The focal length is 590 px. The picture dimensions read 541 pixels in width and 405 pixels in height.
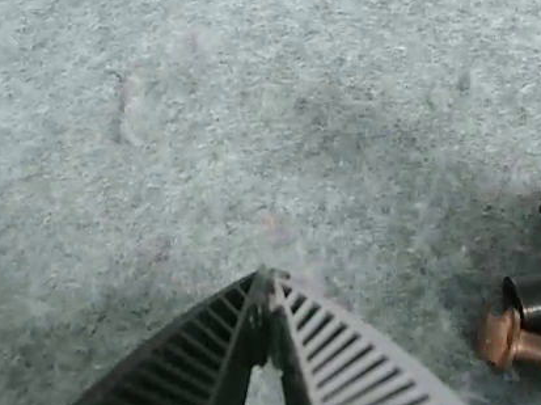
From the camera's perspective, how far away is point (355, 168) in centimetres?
22.7

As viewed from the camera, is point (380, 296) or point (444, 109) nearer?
point (380, 296)

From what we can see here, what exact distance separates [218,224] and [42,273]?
0.065m

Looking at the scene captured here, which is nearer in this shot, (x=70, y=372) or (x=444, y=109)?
(x=70, y=372)

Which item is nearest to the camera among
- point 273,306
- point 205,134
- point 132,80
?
point 273,306

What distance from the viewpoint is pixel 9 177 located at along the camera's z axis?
0.248 m

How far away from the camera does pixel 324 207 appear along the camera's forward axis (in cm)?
21.9

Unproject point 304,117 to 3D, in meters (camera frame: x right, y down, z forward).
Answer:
(0.014, -0.036, 0.245)

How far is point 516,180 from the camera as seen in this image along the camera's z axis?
214mm

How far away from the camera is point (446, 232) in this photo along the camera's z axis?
8.13 inches

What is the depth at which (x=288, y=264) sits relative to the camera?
20.8 cm

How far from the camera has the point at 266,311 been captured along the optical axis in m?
0.126

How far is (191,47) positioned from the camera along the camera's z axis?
278 mm

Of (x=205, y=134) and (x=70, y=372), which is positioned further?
(x=205, y=134)

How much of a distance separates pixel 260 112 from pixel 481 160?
3.64 inches

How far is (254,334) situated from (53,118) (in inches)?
7.14

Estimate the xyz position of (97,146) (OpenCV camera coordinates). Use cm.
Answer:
(-7.2, -2.4, 25.2)

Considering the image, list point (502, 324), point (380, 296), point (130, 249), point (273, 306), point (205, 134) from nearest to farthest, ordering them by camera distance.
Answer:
1. point (273, 306)
2. point (502, 324)
3. point (380, 296)
4. point (130, 249)
5. point (205, 134)

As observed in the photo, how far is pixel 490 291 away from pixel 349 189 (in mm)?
63

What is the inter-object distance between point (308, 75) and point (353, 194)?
0.067m

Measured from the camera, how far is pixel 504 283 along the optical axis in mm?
188

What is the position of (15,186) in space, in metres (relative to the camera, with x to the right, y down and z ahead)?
(-0.103, -0.006, 0.245)

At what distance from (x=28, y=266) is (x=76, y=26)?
13.4cm
